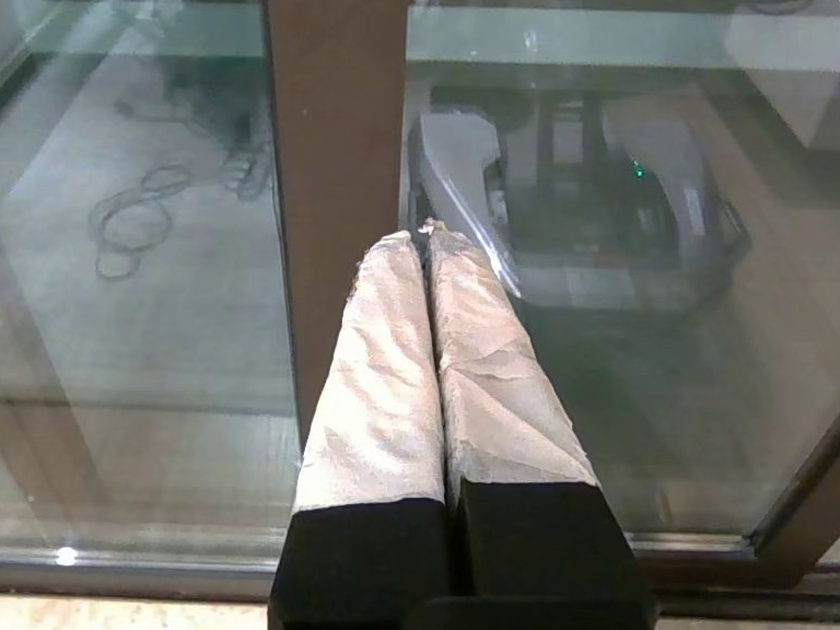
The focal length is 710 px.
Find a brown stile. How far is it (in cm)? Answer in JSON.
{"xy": [335, 111], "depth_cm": 46.0}
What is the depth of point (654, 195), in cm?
55.4
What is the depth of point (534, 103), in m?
0.502
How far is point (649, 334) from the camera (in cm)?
66.1
